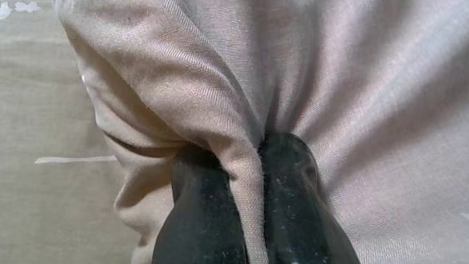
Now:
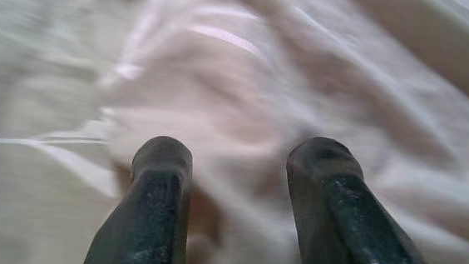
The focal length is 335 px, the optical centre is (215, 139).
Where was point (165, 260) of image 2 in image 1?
on the gripper
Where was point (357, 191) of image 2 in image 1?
on the gripper
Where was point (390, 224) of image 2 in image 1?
on the gripper
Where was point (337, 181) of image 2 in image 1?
on the gripper
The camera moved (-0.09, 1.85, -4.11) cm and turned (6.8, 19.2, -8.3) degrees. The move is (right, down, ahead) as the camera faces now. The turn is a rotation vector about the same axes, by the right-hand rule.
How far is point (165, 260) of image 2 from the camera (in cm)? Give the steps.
Match in image 1: it moves with the camera, so can't triangulate
Depth by eye: about 5.7 cm
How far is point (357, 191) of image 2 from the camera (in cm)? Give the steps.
Match in image 1: it moves with the camera, so can't triangulate
Depth by eye: about 6.6 cm
